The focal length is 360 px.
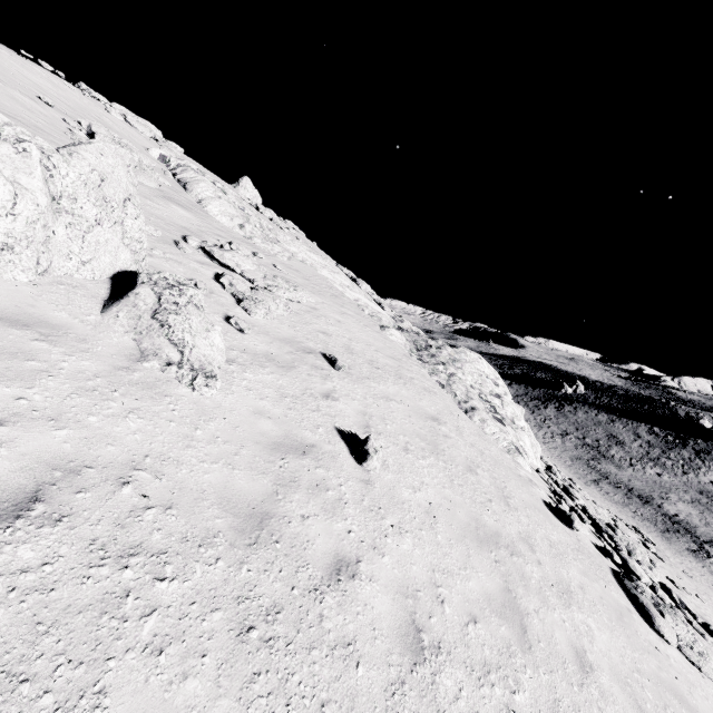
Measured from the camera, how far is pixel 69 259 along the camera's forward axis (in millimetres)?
6305

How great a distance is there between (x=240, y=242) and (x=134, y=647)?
50.2 ft

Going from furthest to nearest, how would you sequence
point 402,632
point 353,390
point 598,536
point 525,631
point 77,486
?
point 598,536 → point 353,390 → point 525,631 → point 402,632 → point 77,486

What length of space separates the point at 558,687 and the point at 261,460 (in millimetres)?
4965

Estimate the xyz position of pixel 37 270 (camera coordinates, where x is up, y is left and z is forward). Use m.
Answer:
(1.39, 5.13, 5.73)

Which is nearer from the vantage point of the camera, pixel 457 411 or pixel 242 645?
pixel 242 645

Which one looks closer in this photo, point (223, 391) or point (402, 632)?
point (402, 632)

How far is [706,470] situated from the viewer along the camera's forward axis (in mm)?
51375

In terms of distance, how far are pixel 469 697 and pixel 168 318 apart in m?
6.59

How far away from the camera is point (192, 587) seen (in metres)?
3.27

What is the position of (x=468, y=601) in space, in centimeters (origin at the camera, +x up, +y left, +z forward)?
(-352, -161, 513)

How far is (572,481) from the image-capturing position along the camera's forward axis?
2498cm

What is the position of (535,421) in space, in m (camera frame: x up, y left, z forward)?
(-10.68, -29.31, 58.44)

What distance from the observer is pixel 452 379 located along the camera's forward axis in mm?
16547

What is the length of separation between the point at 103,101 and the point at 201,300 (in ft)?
83.7

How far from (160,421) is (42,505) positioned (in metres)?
1.66

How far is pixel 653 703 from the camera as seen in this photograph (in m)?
5.70

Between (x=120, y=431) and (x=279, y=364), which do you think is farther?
(x=279, y=364)

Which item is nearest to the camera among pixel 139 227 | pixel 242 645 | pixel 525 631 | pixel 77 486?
pixel 242 645

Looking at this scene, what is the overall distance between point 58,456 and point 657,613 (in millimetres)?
12717

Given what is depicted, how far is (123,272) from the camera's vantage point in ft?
24.4

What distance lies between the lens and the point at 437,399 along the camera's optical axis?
13086 millimetres

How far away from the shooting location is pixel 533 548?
25.4 feet
